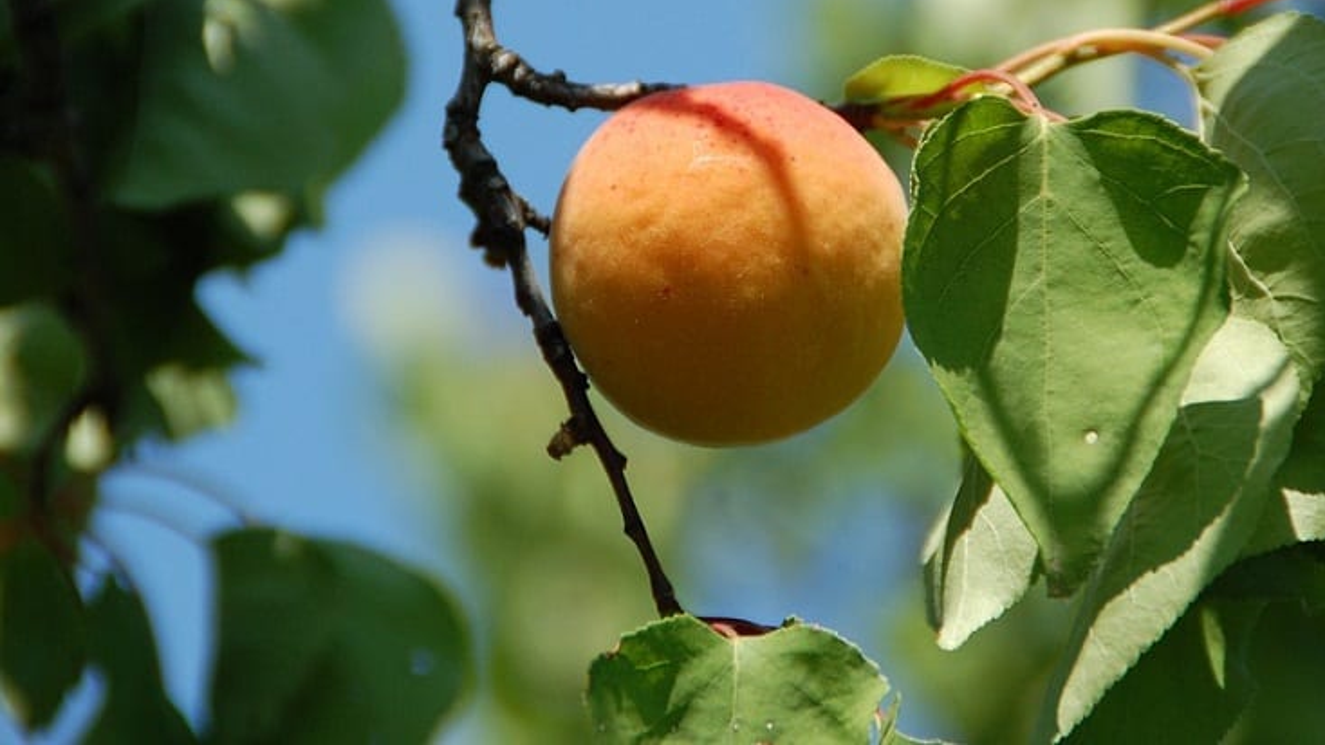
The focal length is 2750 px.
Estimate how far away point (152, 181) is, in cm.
46.8
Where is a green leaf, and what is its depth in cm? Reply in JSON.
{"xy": [1064, 300], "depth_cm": 33.5}
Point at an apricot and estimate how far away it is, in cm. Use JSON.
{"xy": [728, 262], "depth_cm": 35.8}
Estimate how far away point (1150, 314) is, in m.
0.33
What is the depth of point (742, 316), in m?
0.36
